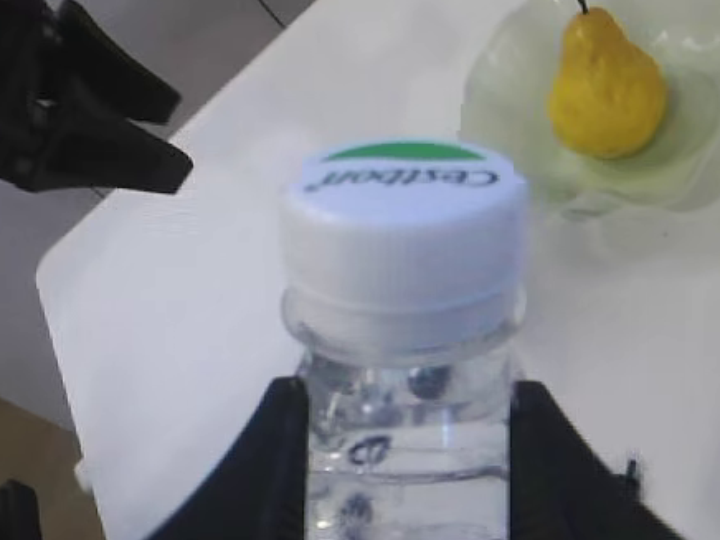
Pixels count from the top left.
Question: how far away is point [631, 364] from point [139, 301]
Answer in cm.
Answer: ~45.8cm.

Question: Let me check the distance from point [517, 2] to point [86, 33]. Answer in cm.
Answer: ~37.5cm.

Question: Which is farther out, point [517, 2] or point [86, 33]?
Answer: Point [517, 2].

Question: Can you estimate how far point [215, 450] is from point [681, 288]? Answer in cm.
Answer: ~33.2cm.

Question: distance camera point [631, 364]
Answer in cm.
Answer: ~43.3cm.

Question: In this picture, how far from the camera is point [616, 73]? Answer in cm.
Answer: ~46.5cm.

